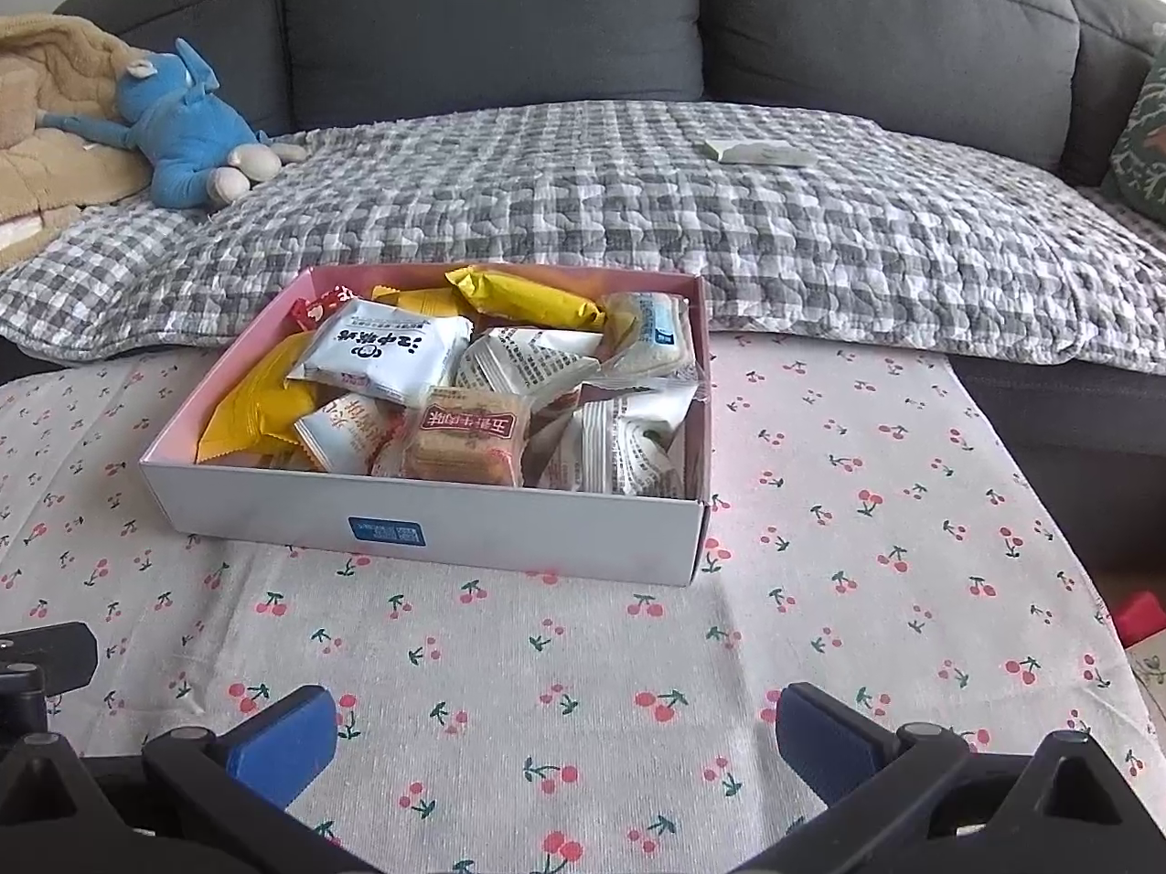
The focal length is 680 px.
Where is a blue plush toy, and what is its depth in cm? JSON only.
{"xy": [197, 143], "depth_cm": 61.8}
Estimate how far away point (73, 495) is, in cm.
34.3
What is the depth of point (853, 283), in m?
0.393
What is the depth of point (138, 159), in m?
0.672
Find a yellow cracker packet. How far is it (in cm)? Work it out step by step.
Location: (508, 296)
Opposite edges: (448, 279), (604, 323)
Apparent size = √((604 − 448)² + (323 − 279)²) = 162 px
Physical size ≈ 8.4 cm
Distance = focal length × physical size / apparent size = 680 × 8.4 / 162 = 35.3 cm
